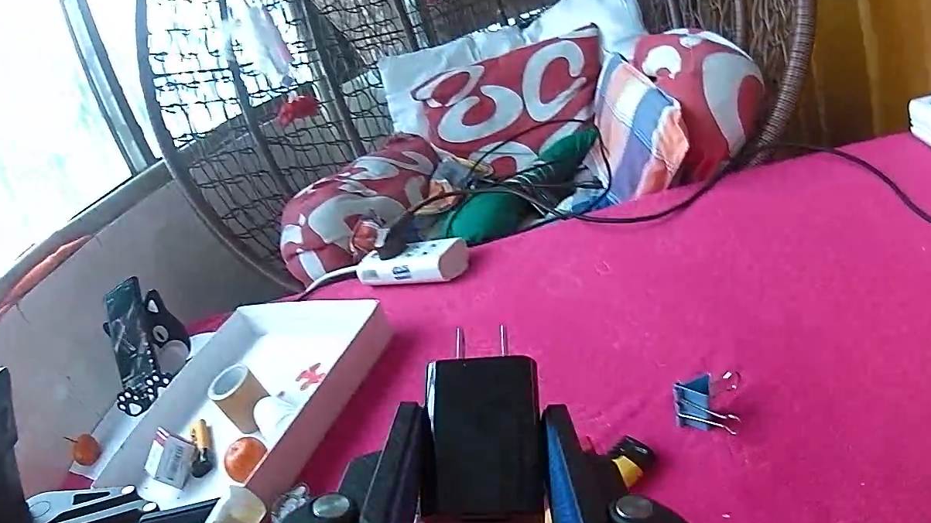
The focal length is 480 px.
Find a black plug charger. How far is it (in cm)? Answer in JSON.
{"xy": [484, 465], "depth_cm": 10.8}
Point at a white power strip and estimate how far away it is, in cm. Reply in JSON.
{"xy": [432, 259], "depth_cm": 48.2}
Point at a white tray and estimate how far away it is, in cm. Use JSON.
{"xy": [278, 340], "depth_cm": 52.9}
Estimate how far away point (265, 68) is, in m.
0.679
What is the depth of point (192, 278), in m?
0.792
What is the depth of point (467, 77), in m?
0.867
